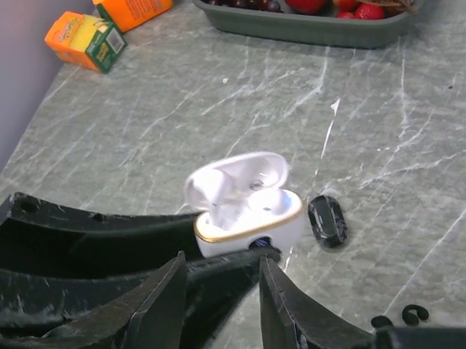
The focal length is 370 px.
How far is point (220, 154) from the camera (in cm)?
52.9
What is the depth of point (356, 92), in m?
0.513
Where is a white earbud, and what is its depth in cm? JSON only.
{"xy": [265, 200], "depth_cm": 17.4}
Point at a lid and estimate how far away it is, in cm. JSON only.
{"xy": [255, 171], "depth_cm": 18.3}
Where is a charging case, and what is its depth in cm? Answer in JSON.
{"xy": [248, 227], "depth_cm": 16.9}
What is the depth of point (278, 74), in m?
0.554
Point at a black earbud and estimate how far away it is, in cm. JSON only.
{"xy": [422, 312], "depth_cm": 39.2}
